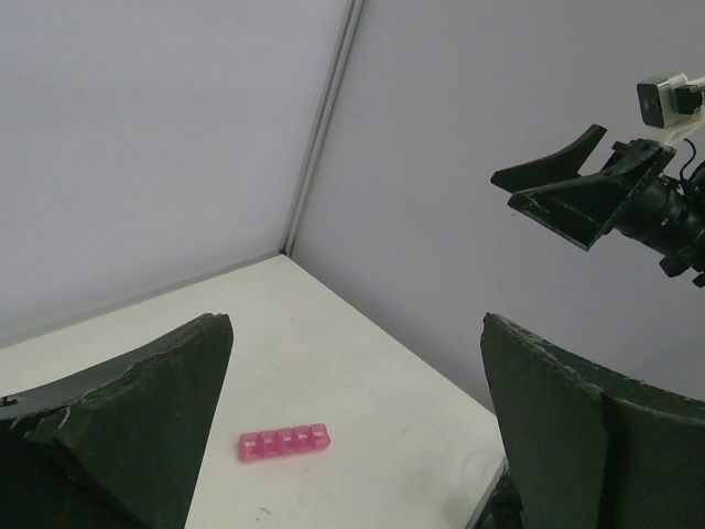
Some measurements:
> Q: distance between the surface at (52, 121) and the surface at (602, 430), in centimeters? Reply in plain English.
The segment joining the surface at (52, 121) and the surface at (602, 430) has a length of 72.5 cm.
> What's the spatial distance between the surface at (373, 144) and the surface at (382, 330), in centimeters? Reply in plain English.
The distance of the surface at (373, 144) from the surface at (382, 330) is about 43.3 cm.
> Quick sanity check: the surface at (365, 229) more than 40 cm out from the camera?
Yes.
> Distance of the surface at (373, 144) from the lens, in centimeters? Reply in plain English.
The distance from the camera to the surface at (373, 144) comes out to 95.7 cm.
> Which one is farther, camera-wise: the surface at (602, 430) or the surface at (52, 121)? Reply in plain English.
Comparing the surface at (602, 430) with the surface at (52, 121), the object at greater depth is the surface at (52, 121).
